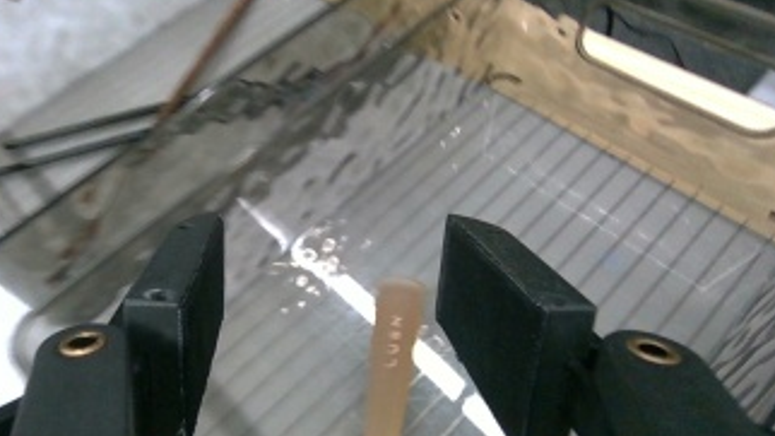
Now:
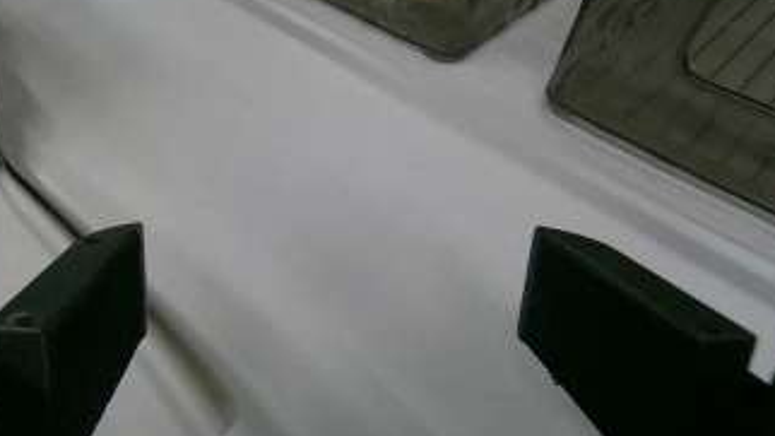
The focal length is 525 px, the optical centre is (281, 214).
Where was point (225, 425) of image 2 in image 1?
out of view
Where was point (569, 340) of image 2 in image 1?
on the gripper
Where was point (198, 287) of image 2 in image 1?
out of view
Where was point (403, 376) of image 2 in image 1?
out of view
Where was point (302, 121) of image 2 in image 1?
out of view
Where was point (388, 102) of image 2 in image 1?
out of view
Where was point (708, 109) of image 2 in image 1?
out of view
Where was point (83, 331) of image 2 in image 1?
on the gripper
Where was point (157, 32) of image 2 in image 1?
out of view
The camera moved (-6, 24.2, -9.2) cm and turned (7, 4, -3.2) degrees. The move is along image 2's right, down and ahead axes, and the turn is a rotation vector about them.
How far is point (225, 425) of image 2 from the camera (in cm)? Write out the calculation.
Match in image 1: out of view, so can't triangulate
Depth ≈ 13.0 cm
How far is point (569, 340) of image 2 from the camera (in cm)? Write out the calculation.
Match in image 1: it moves with the camera, so can't triangulate
Depth ≈ 8.6 cm
